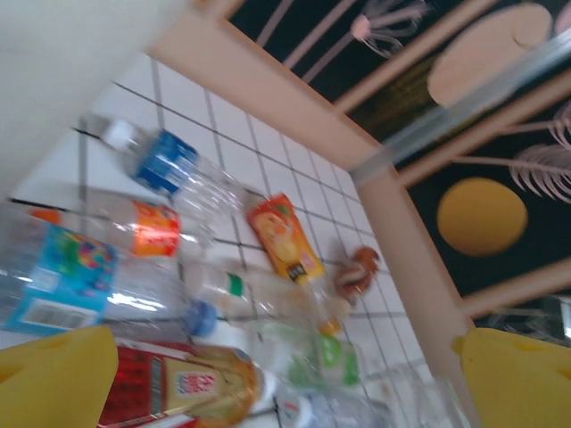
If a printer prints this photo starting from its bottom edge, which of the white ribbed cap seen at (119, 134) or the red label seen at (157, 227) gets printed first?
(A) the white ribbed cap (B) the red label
B
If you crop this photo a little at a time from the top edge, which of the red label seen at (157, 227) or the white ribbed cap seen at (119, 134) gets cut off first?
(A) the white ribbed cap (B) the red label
A
